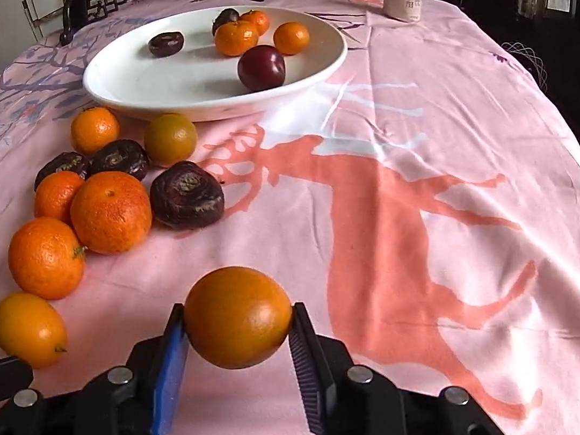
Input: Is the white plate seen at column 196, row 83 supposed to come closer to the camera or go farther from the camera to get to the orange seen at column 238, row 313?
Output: closer
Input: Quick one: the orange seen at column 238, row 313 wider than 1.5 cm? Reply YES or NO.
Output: YES
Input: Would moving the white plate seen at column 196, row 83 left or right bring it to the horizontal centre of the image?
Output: right
